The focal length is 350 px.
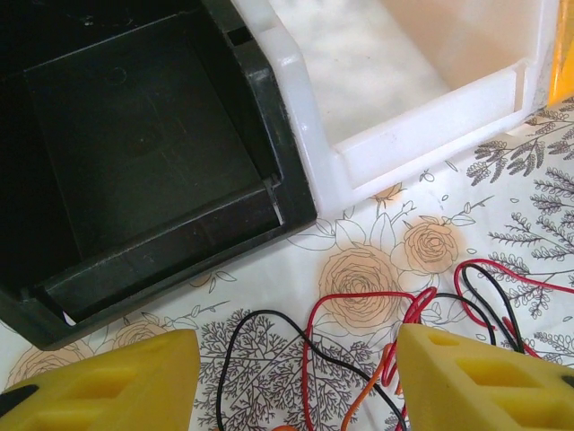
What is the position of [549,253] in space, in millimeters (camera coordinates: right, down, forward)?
(128, 19, 171)

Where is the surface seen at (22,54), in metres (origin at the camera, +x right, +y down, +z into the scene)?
(-0.149, -0.090, 0.193)

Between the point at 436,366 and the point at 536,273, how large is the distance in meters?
0.136

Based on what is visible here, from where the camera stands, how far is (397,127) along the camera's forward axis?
141 millimetres

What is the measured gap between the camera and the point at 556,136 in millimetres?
192

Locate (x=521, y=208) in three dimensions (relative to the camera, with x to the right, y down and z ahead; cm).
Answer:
(12.0, -0.4, 17.9)

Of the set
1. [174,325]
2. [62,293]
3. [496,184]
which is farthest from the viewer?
[496,184]

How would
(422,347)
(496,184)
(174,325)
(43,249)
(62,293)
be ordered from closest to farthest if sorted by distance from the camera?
(422,347) < (62,293) < (43,249) < (174,325) < (496,184)

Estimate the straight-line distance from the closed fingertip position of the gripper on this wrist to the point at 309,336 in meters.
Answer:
0.069

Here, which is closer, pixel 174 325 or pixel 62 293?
pixel 62 293

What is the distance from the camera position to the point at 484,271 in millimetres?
150

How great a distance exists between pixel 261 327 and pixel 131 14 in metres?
0.188

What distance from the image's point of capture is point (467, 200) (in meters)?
0.181

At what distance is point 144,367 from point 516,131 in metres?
0.213

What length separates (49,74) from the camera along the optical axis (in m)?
0.204

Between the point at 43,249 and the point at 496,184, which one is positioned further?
the point at 496,184

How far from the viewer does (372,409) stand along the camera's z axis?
151mm

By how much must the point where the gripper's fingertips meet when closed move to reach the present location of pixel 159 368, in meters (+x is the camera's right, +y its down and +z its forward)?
(-0.028, -0.004, -0.024)

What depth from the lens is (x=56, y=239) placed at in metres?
0.157

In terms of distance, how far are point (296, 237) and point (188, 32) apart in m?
0.140

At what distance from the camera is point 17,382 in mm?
156

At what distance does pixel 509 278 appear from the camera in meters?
0.168

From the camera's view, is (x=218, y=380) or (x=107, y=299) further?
(x=218, y=380)

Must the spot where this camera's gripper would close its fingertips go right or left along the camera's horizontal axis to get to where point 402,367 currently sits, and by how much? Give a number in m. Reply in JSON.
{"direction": "right", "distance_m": 0.026}

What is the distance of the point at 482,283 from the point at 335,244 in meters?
0.073

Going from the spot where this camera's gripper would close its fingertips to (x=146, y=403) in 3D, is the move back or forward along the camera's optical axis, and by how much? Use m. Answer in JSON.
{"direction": "back", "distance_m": 0.031}

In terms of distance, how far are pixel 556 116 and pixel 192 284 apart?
0.219 meters
